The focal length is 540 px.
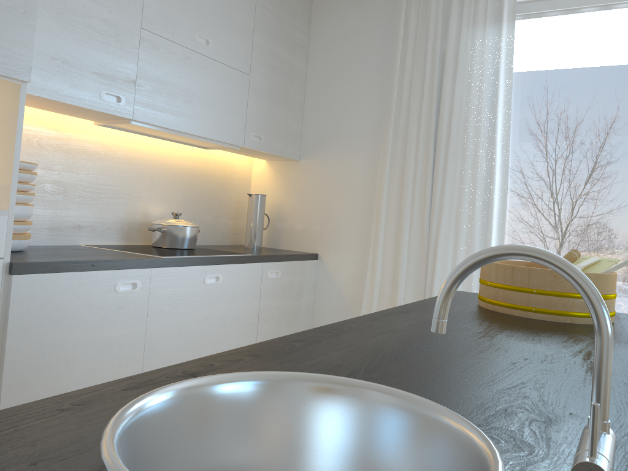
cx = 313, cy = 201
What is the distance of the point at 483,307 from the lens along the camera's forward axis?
5.29 ft

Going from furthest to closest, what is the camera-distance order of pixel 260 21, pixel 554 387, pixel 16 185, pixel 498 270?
pixel 260 21, pixel 16 185, pixel 498 270, pixel 554 387

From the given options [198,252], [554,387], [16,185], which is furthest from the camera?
[198,252]

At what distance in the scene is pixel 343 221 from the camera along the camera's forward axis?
11.2 ft

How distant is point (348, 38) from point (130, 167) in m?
1.59

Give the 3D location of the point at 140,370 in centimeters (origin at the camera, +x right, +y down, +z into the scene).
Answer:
(-73, 71, 228)

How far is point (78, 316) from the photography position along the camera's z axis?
201cm

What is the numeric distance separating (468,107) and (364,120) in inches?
26.7

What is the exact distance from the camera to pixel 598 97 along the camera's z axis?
2821mm

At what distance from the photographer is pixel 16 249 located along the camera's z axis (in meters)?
2.12

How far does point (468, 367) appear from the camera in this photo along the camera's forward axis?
89 cm

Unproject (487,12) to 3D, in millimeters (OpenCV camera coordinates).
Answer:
(953, -1034, 2975)

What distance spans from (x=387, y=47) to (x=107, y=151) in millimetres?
1761

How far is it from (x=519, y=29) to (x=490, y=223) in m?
1.12

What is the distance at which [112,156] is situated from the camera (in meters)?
2.81

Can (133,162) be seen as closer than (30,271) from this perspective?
No

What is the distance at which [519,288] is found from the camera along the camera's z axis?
1.50 metres

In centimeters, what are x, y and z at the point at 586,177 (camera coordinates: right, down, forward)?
(142, -12, 283)

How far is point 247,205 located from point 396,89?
1315 mm

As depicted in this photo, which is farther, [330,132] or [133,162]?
[330,132]

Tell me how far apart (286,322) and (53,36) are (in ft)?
6.44

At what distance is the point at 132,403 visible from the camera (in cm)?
60
